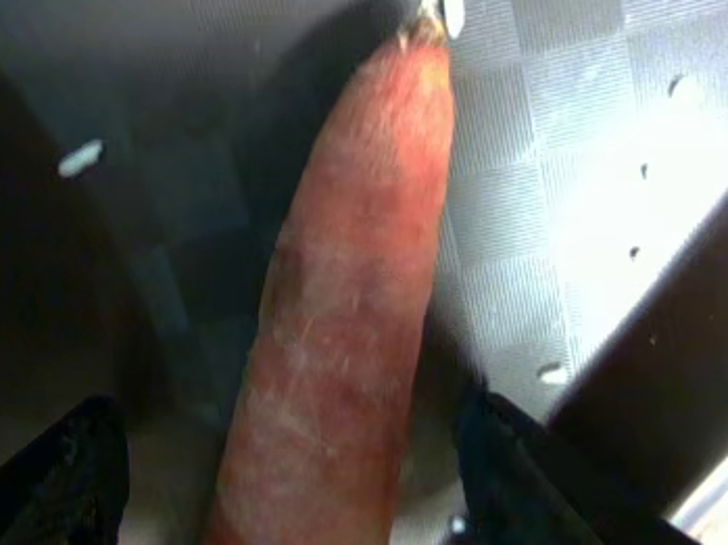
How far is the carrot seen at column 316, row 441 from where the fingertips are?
Around 2cm, I'd say.

